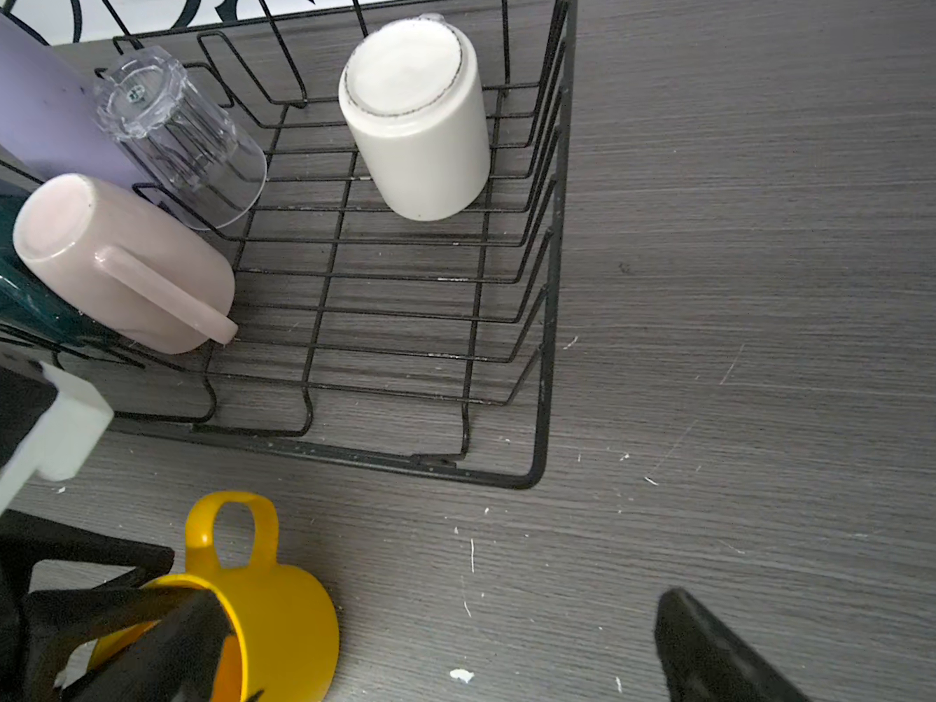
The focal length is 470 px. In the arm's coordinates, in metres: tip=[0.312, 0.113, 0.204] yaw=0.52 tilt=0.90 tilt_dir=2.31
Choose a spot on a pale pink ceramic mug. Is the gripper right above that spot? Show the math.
Pale pink ceramic mug: at (119, 259)
Where the gripper would land: (526, 574)
Error right in the image ≈ -0.196 m
Error up in the image ≈ 0.150 m
Image right, in the arm's axes = (cos(yaw), sin(yaw)) = (cos(0.52), sin(0.52)) = (0.868, 0.497)
Image up, in the arm's axes = (-sin(yaw), cos(yaw)) = (-0.497, 0.868)
Move = error right × image right + error up × image up = -0.196 × (0.868, 0.497) + 0.150 × (-0.497, 0.868) = (-0.245, 0.033) m
New position = tip + move = (0.312, 0.113) + (-0.245, 0.033) = (0.067, 0.146) m
Distance to move = √((-0.245)² + 0.033²) = 0.247 m
Lined up (within 0.02 m)? 0.247 ≥ 0.02, so no
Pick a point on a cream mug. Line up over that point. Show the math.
Cream mug: at (413, 107)
Where the gripper would land: (526, 574)
Error right in the image ≈ -0.033 m
Error up in the image ≈ 0.218 m
Image right, in the arm's axes = (cos(yaw), sin(yaw)) = (cos(0.52), sin(0.52)) = (0.868, 0.497)
Image up, in the arm's axes = (-sin(yaw), cos(yaw)) = (-0.497, 0.868)
Move = error right × image right + error up × image up = -0.033 × (0.868, 0.497) + 0.218 × (-0.497, 0.868) = (-0.137, 0.173) m
New position = tip + move = (0.312, 0.113) + (-0.137, 0.173) = (0.175, 0.286) m
Distance to move = √((-0.137)² + 0.173²) = 0.221 m
Already lined up (within 0.02 m)? 0.221 ≥ 0.02, so no
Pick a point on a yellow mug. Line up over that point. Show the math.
Yellow mug: at (278, 656)
Where the gripper would land: (526, 574)
Error right in the image ≈ -0.106 m
Error up in the image ≈ -0.029 m
Image right, in the arm's axes = (cos(yaw), sin(yaw)) = (cos(0.52), sin(0.52)) = (0.868, 0.497)
Image up, in the arm's axes = (-sin(yaw), cos(yaw)) = (-0.497, 0.868)
Move = error right × image right + error up × image up = -0.106 × (0.868, 0.497) + (-0.029) × (-0.497, 0.868) = (-0.078, -0.078) m
New position = tip + move = (0.312, 0.113) + (-0.078, -0.078) = (0.234, 0.035) m
Distance to move = √((-0.078)² + (-0.078)²) = 0.110 m
Already lined up (within 0.02 m)? 0.110 ≥ 0.02, so no
